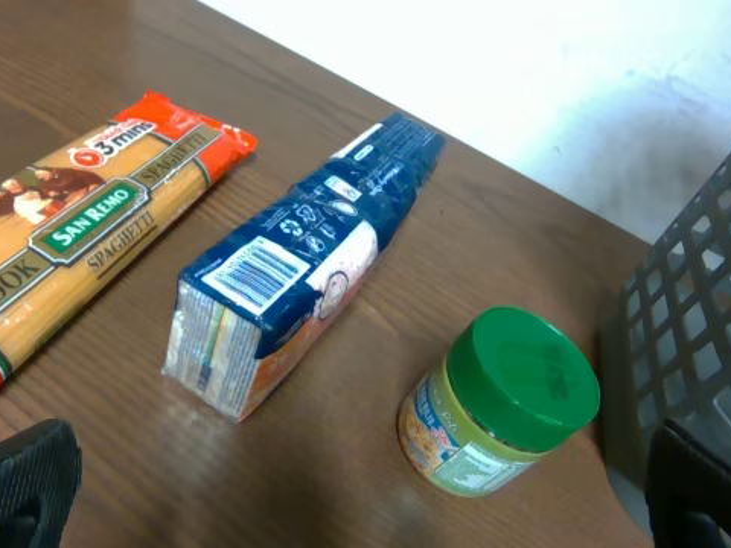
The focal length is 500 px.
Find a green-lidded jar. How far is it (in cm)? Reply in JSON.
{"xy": [494, 408], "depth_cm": 21.5}
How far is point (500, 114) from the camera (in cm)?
55.1
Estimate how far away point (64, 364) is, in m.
0.243
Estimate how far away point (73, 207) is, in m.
0.272
